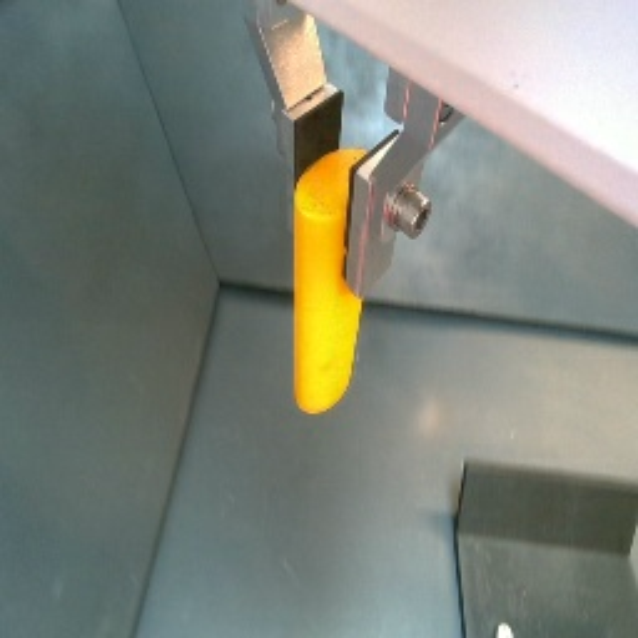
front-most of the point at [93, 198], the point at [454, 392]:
the point at [93, 198]
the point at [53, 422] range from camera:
23 centimeters
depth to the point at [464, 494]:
26 centimeters
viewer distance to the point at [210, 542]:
27 centimeters
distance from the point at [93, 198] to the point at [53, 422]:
12 centimeters
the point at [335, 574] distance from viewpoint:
26 centimeters
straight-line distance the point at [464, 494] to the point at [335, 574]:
10 centimeters
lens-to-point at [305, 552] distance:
27 centimeters
